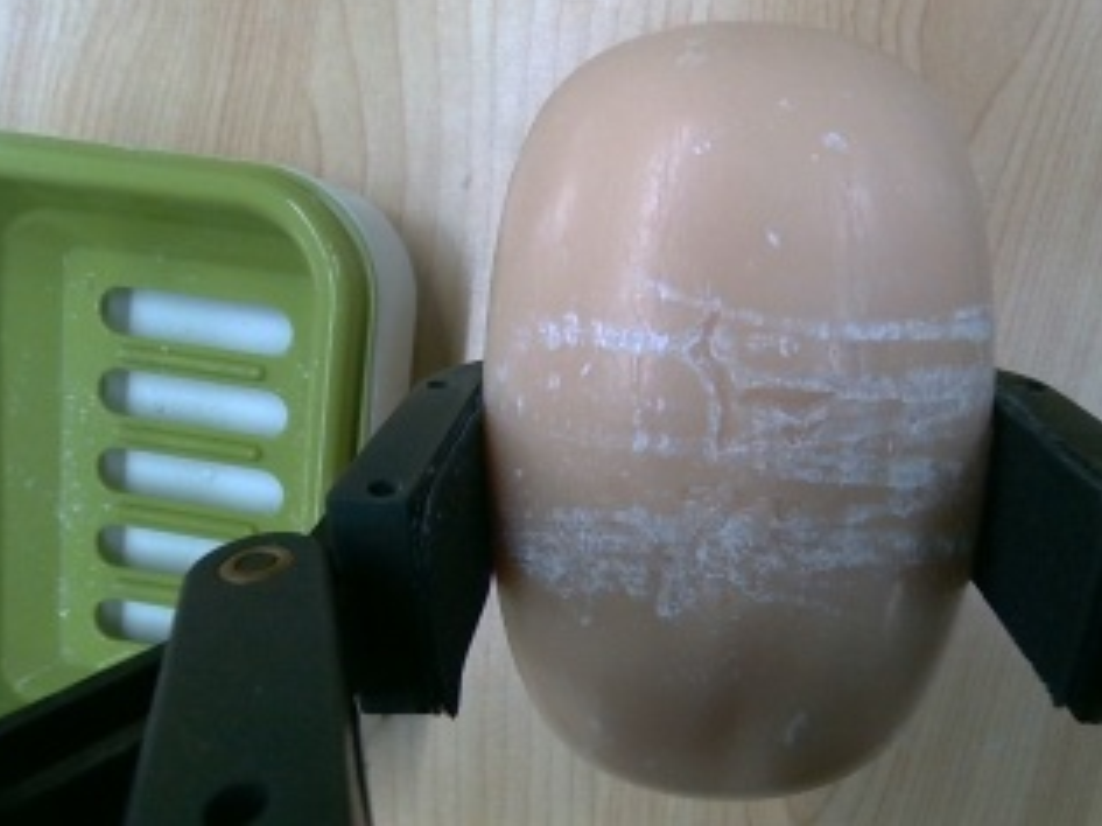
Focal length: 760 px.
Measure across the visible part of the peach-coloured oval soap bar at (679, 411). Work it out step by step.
Actual size ≈ 5.1 cm
Edge pixels: (488, 411), (988, 411)
Size in pixels = 988 − 488 = 500 px
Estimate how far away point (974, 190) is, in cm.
7.8
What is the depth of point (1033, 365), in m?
0.155
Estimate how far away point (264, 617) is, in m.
0.062
